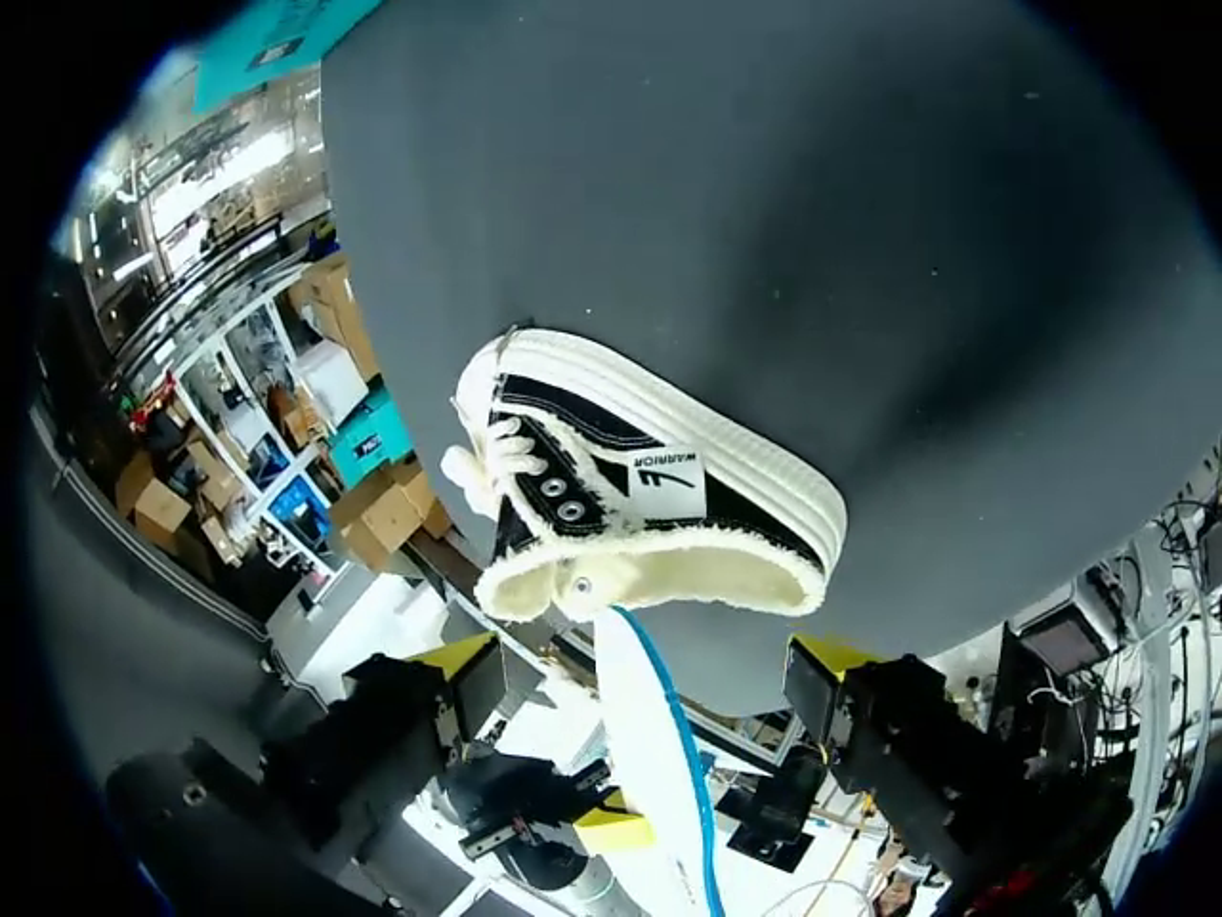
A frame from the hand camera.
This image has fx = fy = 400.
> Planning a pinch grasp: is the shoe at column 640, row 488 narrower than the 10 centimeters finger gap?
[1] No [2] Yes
1
